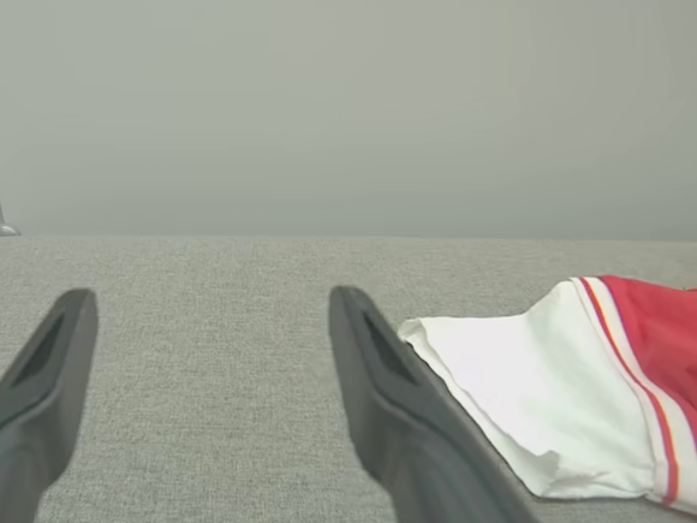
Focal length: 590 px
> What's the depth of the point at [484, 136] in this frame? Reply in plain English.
About 27.8 inches from the camera.
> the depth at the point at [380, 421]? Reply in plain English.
I'd estimate 3.3 inches.
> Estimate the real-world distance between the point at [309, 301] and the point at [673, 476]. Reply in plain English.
Roughly 8.0 inches.
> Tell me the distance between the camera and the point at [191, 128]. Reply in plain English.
About 26.4 inches.
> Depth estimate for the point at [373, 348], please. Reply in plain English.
The depth is 3.6 inches.
